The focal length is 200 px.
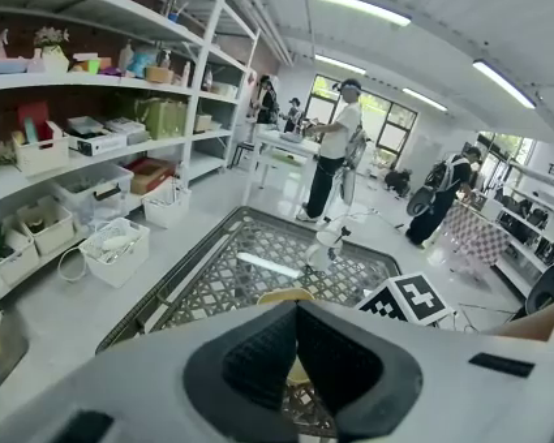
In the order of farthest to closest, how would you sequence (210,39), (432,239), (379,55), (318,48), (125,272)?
(318,48), (379,55), (432,239), (210,39), (125,272)

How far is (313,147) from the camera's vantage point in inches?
71.91

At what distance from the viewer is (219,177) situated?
2568 mm

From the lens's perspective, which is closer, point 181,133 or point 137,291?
point 137,291

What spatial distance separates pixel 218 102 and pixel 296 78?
10.551 feet

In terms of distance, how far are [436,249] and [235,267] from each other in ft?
10.571

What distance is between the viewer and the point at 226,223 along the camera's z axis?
613mm

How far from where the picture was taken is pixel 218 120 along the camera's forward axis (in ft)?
8.288

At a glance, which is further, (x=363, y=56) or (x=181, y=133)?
(x=363, y=56)

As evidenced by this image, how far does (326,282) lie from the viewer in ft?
1.673

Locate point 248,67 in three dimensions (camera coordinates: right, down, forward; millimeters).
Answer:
(-411, -1984, 2106)

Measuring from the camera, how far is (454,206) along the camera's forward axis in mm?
2243

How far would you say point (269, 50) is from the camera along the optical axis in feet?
13.061

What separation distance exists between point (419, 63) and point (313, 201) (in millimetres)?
3684

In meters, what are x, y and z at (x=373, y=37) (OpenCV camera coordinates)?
(1.671, -3.295, 2.388)

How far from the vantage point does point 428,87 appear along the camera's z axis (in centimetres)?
297.8

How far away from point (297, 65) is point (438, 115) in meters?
3.952
